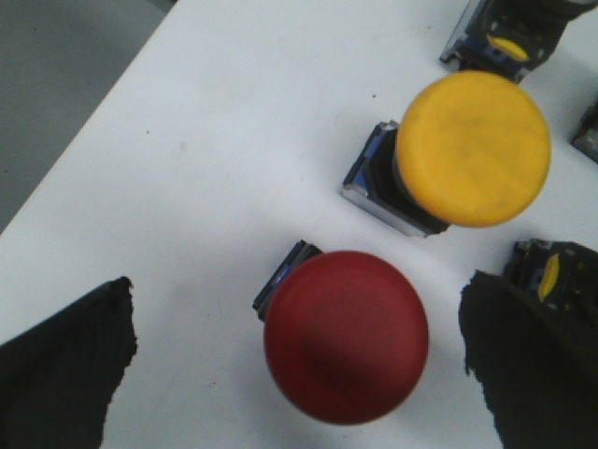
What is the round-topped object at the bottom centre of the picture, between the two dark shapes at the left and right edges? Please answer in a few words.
A red push button

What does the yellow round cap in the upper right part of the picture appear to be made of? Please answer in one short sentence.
It appears to be made of plastic.

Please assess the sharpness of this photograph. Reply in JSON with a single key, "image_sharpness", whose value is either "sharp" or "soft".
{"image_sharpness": "soft"}

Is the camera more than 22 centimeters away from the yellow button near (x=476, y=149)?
No.

